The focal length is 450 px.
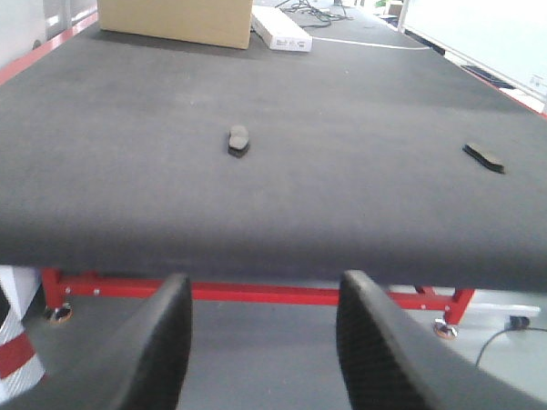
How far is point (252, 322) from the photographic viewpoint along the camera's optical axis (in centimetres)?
147.2

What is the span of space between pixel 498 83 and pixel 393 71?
0.373m

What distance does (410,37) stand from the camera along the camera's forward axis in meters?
2.013

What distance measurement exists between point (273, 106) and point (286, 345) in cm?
78.5

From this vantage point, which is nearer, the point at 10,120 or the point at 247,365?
the point at 10,120

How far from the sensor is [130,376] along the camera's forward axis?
0.071 metres

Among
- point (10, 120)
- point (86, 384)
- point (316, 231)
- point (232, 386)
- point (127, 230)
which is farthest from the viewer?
point (232, 386)

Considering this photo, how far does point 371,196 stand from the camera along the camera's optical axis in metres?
0.686

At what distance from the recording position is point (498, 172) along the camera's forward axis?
82.0 centimetres

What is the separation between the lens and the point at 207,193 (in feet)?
2.073

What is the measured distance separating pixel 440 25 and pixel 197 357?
5.148ft

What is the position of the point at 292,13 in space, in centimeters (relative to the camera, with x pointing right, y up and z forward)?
(9.6, 96.5, 223.4)

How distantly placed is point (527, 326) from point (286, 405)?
997 millimetres

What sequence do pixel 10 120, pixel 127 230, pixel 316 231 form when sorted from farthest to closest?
pixel 10 120
pixel 316 231
pixel 127 230

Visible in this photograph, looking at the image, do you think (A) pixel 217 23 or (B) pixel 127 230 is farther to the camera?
(A) pixel 217 23

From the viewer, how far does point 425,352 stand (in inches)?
3.25

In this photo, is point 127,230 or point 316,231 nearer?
point 127,230

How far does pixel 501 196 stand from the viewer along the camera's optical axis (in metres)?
0.743

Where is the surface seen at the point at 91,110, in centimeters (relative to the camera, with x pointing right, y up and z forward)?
(-33.5, 17.5, 82.2)

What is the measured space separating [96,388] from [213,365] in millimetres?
1330

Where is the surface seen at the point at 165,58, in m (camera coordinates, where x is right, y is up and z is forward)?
(-0.291, 0.395, 1.196)

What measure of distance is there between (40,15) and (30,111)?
574mm

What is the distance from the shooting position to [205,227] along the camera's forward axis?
0.574 meters
